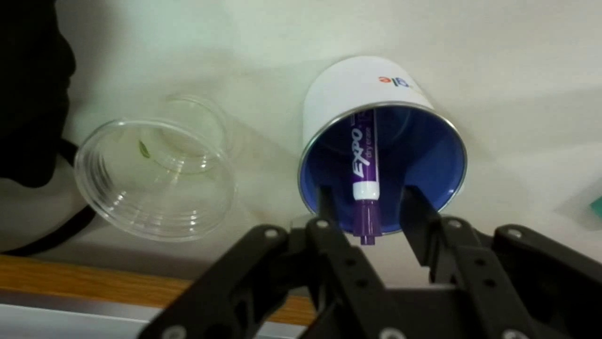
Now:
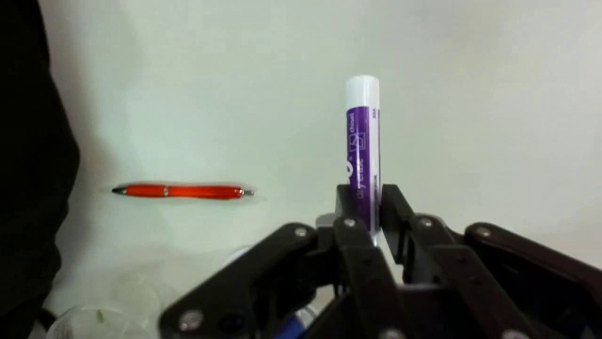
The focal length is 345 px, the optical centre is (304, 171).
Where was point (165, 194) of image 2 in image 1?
out of view
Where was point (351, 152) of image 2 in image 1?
moved
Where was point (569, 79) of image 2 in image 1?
out of view
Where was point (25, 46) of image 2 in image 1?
out of view
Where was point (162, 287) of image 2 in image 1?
[223, 117]
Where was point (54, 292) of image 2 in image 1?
[74, 117]
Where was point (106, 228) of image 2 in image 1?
[137, 17]
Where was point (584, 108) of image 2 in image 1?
out of view
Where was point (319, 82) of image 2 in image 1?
out of view
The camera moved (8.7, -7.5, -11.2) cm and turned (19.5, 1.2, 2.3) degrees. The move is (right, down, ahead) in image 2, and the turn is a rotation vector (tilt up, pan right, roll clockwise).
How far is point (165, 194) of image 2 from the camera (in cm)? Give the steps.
Same point in image 1: out of view, so can't triangulate
Depth by eye ~ 33.9 cm
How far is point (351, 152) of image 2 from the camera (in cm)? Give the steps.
Same point in image 1: it moved, so can't triangulate
Depth by eye ~ 16.5 cm
